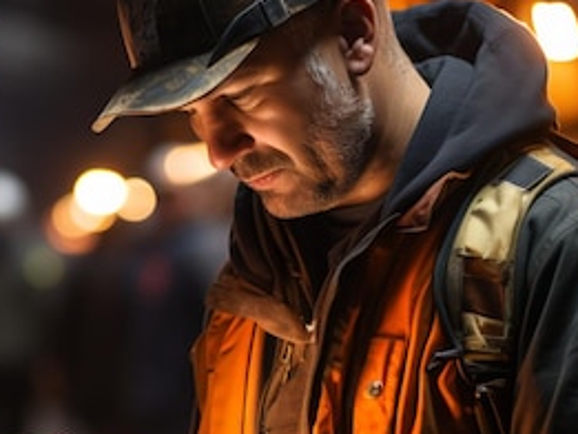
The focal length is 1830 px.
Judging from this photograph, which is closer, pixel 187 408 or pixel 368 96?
pixel 368 96

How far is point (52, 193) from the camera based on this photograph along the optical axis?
3357cm

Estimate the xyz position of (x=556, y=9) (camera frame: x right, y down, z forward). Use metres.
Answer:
(0.90, -0.70, 6.33)

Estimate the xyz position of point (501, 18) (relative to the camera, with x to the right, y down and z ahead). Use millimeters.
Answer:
(343, -321, 3023)

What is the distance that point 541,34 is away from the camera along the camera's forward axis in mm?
6411

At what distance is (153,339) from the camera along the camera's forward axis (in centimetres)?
859

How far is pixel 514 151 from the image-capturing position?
2829mm

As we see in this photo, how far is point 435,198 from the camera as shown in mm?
2743

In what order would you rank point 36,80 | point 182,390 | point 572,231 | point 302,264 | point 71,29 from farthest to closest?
point 36,80 > point 71,29 > point 182,390 > point 302,264 > point 572,231

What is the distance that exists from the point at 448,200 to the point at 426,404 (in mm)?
318

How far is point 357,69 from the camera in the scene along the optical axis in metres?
2.91

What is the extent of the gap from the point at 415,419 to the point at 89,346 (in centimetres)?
973

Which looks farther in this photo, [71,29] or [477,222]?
[71,29]

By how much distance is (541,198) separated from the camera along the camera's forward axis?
2691 millimetres

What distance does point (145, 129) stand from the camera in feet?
66.9

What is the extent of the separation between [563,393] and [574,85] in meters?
4.75

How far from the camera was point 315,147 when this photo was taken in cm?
290

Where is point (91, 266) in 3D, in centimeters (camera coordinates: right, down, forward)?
(-133, 33, 1231)

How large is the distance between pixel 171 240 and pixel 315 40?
19.3 feet

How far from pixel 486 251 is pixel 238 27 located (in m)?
0.50

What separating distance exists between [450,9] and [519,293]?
728mm

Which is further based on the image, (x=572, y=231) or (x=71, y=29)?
(x=71, y=29)

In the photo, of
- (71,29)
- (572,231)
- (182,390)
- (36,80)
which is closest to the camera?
(572,231)
